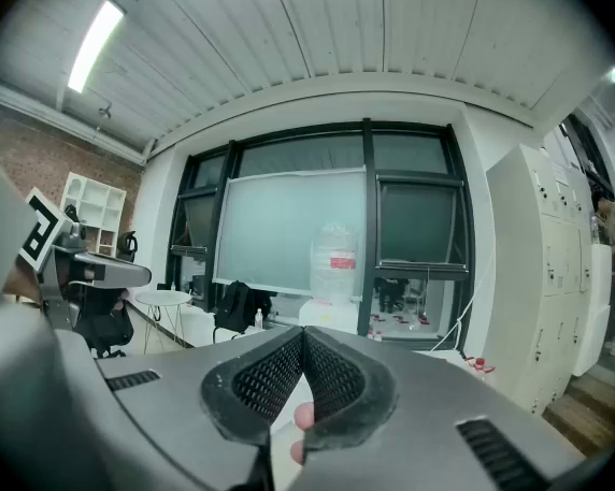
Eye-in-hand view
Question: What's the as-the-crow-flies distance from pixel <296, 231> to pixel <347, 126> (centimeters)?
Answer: 130 cm.

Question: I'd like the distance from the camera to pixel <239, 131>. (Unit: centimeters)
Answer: 173 cm.

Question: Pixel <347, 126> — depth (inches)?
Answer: 60 in.

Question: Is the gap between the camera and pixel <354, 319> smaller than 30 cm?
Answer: No.

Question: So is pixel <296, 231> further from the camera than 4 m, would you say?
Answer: No.

